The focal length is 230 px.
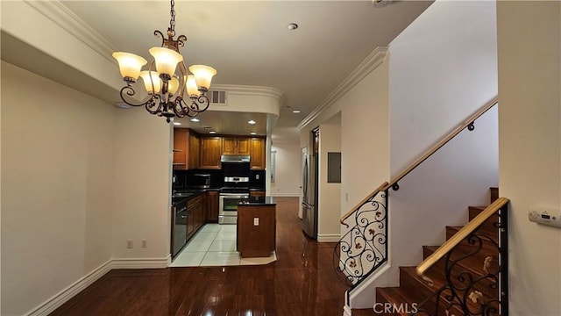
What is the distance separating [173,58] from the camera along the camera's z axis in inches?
59.9

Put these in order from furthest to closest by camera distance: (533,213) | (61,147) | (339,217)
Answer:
(339,217), (61,147), (533,213)

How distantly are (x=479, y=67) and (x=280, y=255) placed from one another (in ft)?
12.5

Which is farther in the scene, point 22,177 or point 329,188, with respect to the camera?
point 329,188

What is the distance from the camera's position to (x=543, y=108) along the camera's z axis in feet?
3.66

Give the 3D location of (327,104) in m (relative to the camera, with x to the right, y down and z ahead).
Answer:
(0.86, -0.99, 4.21)

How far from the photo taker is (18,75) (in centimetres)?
208

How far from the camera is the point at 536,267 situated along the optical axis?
3.70 ft

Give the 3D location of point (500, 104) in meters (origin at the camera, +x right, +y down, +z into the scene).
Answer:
(1.28, -0.32, 1.34)

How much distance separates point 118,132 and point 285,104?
2.84m

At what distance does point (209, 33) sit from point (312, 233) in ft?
13.9

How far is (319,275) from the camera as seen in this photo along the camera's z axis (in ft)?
11.0

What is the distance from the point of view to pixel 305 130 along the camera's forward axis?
6.10 meters

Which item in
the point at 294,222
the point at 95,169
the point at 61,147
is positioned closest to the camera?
the point at 61,147

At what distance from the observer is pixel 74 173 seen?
272 cm

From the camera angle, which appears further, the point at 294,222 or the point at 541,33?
the point at 294,222

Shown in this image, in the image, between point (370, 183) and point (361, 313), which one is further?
point (370, 183)

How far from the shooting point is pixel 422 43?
7.88 feet

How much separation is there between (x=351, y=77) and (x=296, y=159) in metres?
8.98

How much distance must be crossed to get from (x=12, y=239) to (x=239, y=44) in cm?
272

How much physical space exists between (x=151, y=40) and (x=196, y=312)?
2843 millimetres

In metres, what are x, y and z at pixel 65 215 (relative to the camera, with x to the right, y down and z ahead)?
(-2.43, 0.65, 2.60)

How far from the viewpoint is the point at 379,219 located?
250 cm
